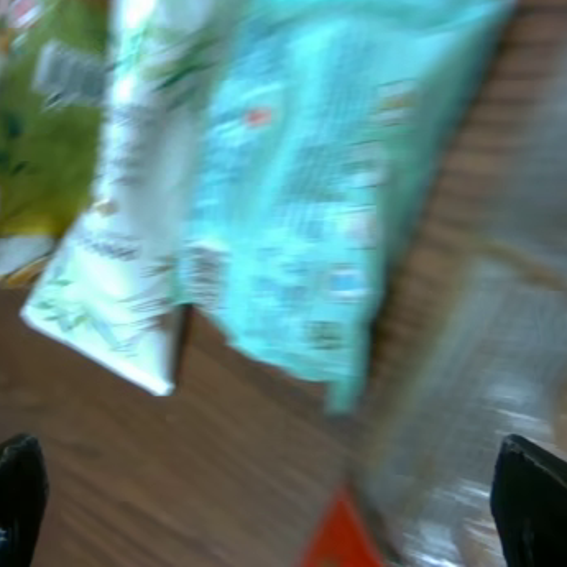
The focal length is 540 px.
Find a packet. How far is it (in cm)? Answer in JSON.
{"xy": [364, 50], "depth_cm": 14.2}
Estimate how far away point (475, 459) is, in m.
0.163
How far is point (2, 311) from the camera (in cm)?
31.8
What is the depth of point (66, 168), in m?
0.230
